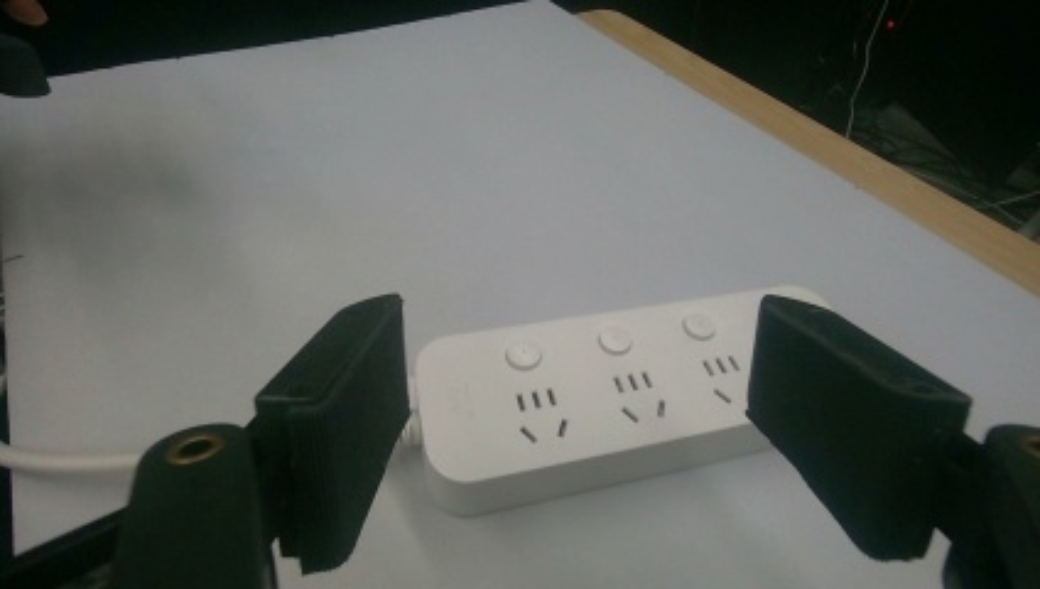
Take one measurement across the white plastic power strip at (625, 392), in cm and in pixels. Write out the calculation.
True size ≈ 7.3 cm
Edge pixels: (613, 312), (638, 477)
Size in pixels = √((638 − 613)² + (477 − 312)²) = 167 px
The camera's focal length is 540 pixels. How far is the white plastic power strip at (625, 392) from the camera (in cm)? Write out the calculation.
Distance from the camera = focal length × true size / size in pixels = 540 × 7.3 / 167 = 23.6 cm
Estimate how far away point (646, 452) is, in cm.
20.9
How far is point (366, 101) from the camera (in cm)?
42.2
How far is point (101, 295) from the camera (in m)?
0.27
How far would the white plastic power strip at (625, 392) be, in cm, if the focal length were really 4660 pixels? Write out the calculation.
Distance from the camera = focal length × true size / size in pixels = 4660 × 7.3 / 167 = 203.7 cm
